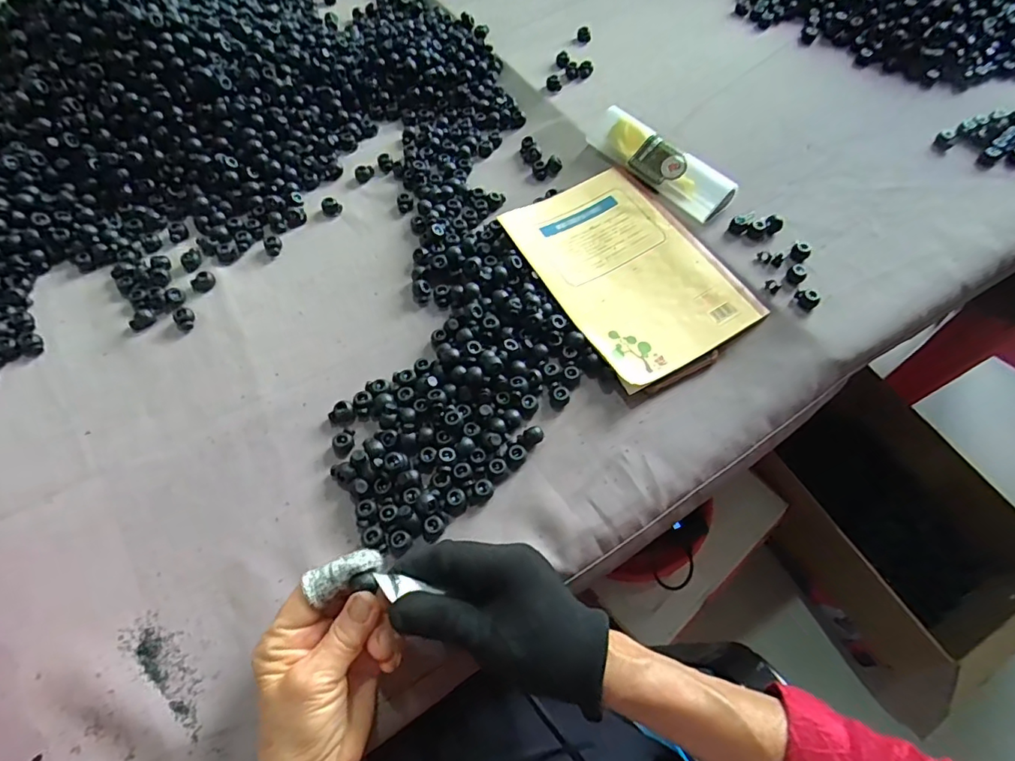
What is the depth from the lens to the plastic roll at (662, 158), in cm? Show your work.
Edge pixels: (595, 123), (726, 207)
Physical size across the line of sight ~ 14.8 cm
Size in the image = sqrt((726 - 595)**2 + (207 - 123)**2) = 156 px
Focal length ~ 540 px
Depth = focal length * physical size / size in the image = 540 * 14.8 / 156 = 51.2 cm
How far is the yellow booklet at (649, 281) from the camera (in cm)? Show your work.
Edge pixels: (571, 187), (704, 355)
Physical size across the line of sight ~ 18.7 cm
Size in the image = sqrt((704 - 571)**2 + (355 - 187)**2) = 214 px
Depth = focal length * physical size / size in the image = 540 * 18.7 / 214 = 47.2 cm
